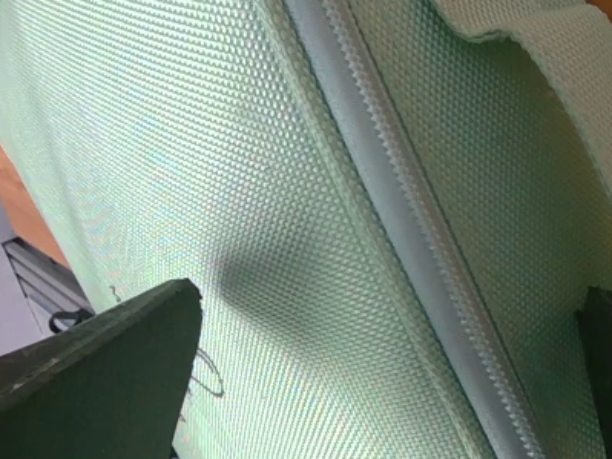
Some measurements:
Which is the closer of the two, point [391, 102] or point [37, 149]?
point [391, 102]
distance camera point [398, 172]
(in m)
roughly 0.115 m
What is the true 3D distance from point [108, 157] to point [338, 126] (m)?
roughly 0.093 m
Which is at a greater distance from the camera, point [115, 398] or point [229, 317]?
point [229, 317]
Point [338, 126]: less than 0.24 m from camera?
yep
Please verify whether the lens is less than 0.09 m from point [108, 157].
nope
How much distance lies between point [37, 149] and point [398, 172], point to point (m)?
roughly 0.175 m
